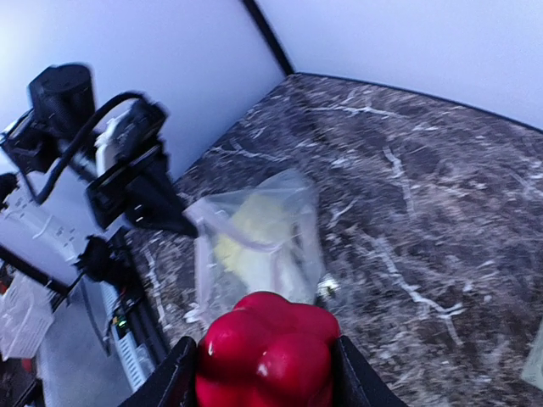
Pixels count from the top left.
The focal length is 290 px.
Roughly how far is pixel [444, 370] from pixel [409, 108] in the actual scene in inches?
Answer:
19.1 inches
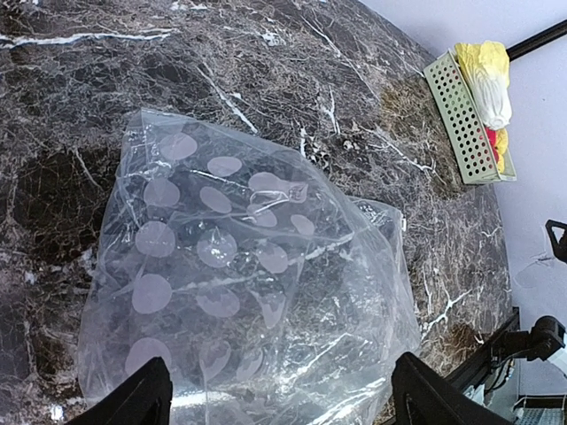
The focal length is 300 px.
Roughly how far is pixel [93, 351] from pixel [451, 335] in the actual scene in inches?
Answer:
18.2 inches
